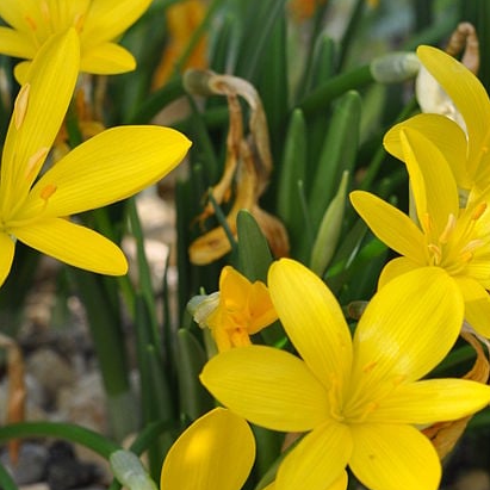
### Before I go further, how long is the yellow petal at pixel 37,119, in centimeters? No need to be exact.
3 centimeters.

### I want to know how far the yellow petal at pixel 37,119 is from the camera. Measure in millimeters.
331 millimeters.

